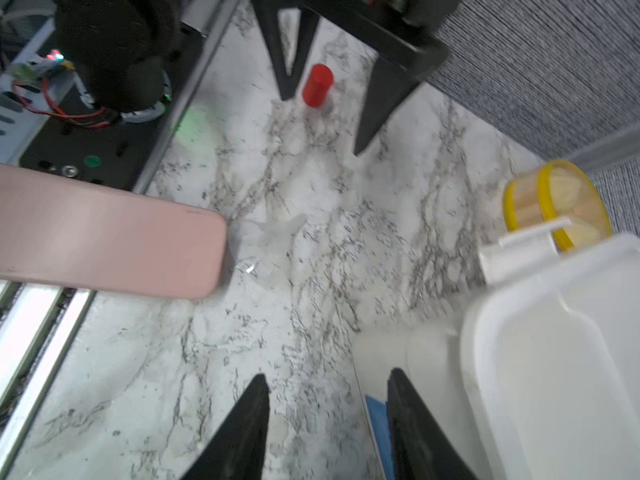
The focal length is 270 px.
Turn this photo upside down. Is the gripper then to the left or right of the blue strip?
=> right
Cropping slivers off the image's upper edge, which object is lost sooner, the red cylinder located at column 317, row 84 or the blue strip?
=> the red cylinder
